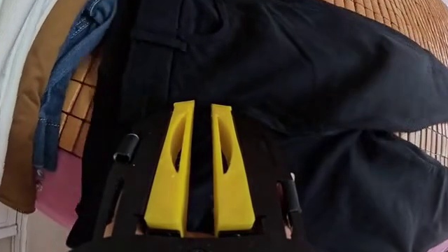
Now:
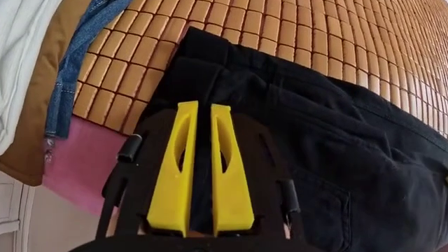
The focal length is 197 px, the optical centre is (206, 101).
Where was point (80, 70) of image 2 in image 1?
[64, 100]
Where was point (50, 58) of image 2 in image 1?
[31, 95]
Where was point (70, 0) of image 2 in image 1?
[46, 31]
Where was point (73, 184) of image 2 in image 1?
[65, 214]
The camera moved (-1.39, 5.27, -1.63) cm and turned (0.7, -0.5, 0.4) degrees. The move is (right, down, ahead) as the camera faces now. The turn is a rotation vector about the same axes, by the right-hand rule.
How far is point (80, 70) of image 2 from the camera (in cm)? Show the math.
Match in image 1: (64, 100)
Lens distortion: too large to triangulate
Depth: about 28.0 cm
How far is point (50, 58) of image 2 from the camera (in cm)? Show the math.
Match in image 1: (31, 95)
Lens distortion: too large to triangulate
Depth: about 20.8 cm
